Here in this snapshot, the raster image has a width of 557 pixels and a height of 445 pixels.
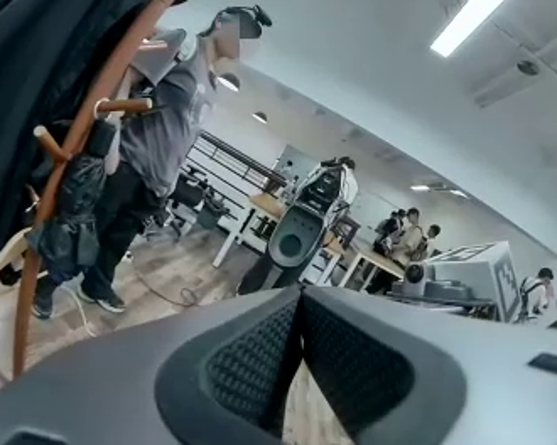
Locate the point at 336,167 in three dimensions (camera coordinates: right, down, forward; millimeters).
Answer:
(360, -332, 1514)

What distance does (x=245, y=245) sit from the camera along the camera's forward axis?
3.417 metres

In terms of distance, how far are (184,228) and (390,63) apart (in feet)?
11.461

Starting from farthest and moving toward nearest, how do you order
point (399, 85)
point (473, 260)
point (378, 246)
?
point (378, 246)
point (399, 85)
point (473, 260)

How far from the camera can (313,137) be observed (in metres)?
4.453

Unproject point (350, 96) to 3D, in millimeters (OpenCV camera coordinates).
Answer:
(1005, -1731, 3153)

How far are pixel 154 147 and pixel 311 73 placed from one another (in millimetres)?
3049

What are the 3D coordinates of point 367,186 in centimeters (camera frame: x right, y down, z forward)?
(164.4, -63.8, 451.9)

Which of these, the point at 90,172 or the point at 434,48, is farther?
the point at 434,48

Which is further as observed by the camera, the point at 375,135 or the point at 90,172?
the point at 375,135

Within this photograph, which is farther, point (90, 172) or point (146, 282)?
point (146, 282)

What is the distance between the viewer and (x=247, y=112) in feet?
15.026

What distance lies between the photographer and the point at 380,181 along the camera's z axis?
4442 mm

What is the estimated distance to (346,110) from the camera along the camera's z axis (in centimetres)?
321.0

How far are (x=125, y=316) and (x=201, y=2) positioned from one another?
4500 millimetres

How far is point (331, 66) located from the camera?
3074 mm

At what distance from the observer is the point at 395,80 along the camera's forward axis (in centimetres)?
295.5

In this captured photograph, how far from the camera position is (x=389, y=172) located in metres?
4.361

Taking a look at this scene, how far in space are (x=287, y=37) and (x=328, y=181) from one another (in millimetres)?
2871

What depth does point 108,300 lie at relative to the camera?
1268 mm

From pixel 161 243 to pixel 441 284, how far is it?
2.413 m

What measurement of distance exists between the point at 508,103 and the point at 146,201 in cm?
440.9

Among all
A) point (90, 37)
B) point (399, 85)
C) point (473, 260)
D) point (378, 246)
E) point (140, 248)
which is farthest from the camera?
point (378, 246)
